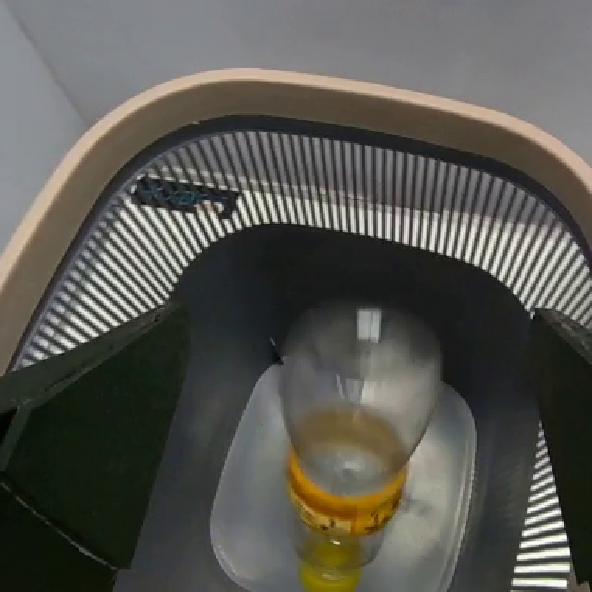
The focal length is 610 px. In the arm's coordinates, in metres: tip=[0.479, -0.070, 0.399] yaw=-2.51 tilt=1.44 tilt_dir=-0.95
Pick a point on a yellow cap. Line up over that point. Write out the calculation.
Yellow cap: pixel (330, 577)
Where the gripper would land: (361, 494)
Error right in the image ~ -0.022 m
Error up in the image ~ -0.036 m
Image right, in the arm's axes = (cos(yaw), sin(yaw)) = (cos(-2.51), sin(-2.51)) = (-0.807, -0.590)
Image up, in the arm's axes = (-sin(yaw), cos(yaw)) = (0.590, -0.807)
Move = error right * image right + error up * image up = -0.022 * (-0.807, -0.590) + (-0.036) * (0.590, -0.807) = (-0.003, 0.042) m
Target = tip + move = (0.479, -0.070) + (-0.003, 0.042) = (0.476, -0.028) m
Distance to move = sqrt((-0.003)**2 + 0.042**2) = 0.042 m
Lined up to begin with (within 0.02 m)? 0.042 >= 0.02, so no
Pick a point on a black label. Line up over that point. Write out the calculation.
Black label: pixel (153, 190)
Where the gripper would land: (361, 494)
Error right in the image ~ -0.105 m
Error up in the image ~ 0.120 m
Image right, in the arm's axes = (cos(yaw), sin(yaw)) = (cos(-2.51), sin(-2.51)) = (-0.807, -0.590)
Image up, in the arm's axes = (-sin(yaw), cos(yaw)) = (0.590, -0.807)
Move = error right * image right + error up * image up = -0.105 * (-0.807, -0.590) + 0.120 * (0.590, -0.807) = (0.156, -0.035) m
Target = tip + move = (0.479, -0.070) + (0.156, -0.035) = (0.635, -0.105) m
Distance to move = sqrt(0.156**2 + (-0.035)**2) = 0.160 m
Lined up to begin with (within 0.02 m)? 0.160 >= 0.02, so no
